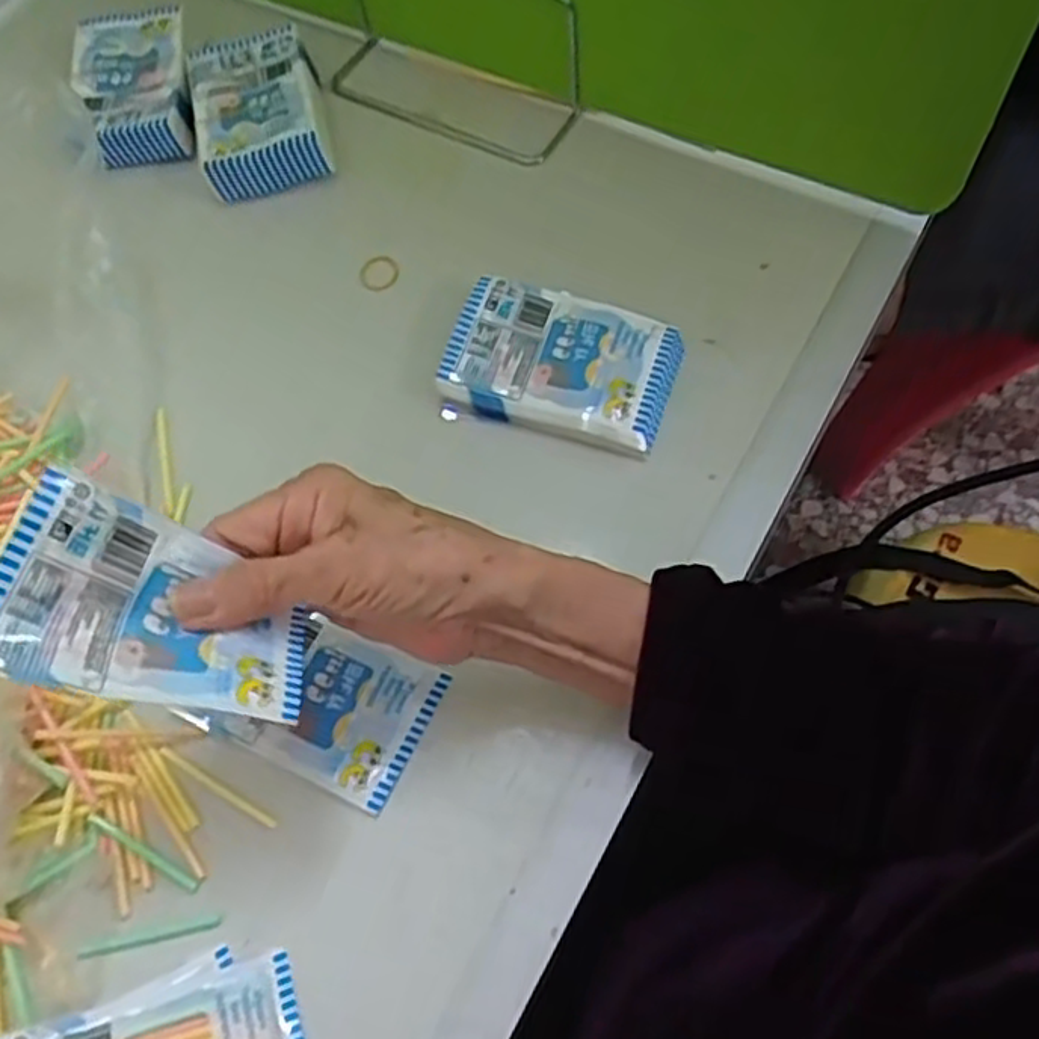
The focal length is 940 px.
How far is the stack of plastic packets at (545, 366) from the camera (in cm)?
46.5
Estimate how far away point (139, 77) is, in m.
0.55
